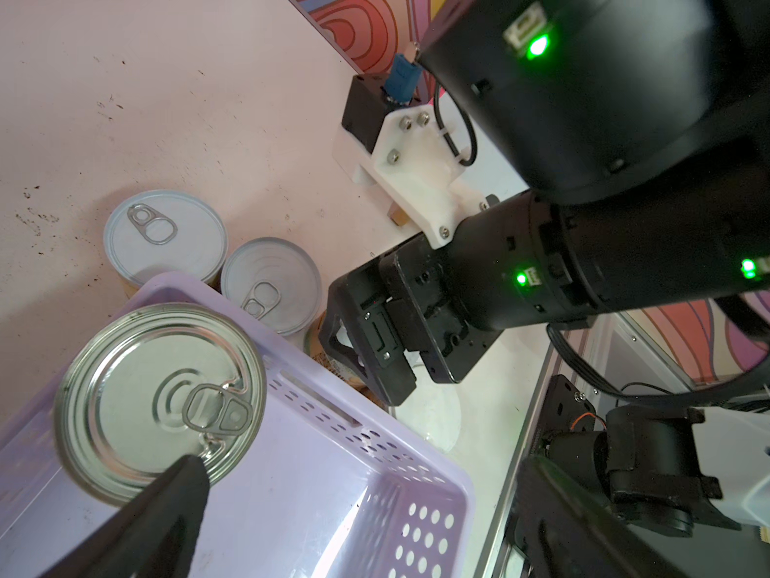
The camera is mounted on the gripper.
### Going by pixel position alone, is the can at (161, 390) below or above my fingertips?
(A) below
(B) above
(B) above

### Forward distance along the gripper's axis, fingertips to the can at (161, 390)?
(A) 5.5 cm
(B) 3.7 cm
(A) 5.5 cm

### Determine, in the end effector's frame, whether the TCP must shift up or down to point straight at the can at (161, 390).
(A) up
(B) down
(B) down

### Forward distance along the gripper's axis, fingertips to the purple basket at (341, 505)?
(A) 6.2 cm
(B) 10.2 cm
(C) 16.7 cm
(B) 10.2 cm

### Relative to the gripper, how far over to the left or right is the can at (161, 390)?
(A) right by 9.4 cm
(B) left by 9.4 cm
(B) left by 9.4 cm

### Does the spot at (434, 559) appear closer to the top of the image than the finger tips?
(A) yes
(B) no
(B) no

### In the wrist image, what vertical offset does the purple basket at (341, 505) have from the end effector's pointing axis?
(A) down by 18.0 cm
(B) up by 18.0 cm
(A) down by 18.0 cm

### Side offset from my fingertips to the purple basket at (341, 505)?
left by 1.6 cm

